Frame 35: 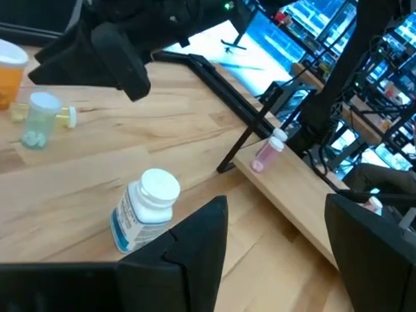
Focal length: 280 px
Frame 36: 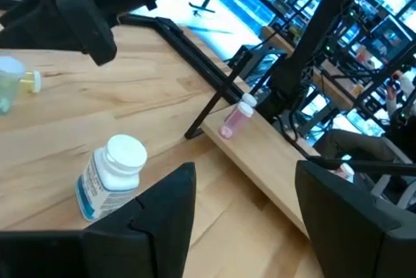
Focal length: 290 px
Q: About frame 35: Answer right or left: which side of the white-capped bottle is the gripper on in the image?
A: Right.
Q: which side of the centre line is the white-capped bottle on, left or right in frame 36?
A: Left.
